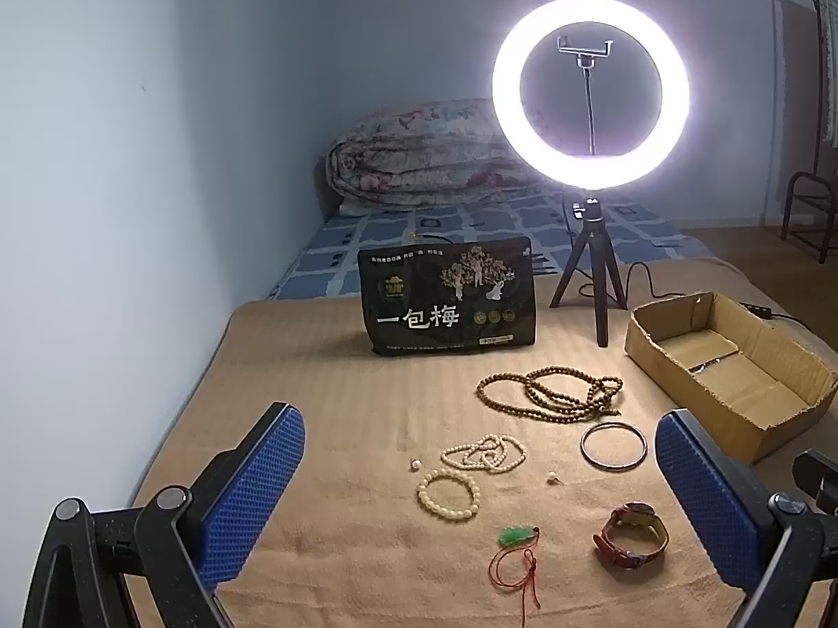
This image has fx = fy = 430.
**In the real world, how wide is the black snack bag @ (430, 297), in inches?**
Best guess: 5.9 inches.

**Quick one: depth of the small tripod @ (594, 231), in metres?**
It's roughly 0.588 metres from the lens.

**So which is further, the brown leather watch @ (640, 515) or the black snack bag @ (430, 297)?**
The black snack bag sits farther back.

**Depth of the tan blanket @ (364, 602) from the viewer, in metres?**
Roughly 0.270 metres.

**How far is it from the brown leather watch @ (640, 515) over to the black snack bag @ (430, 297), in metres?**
0.385 metres

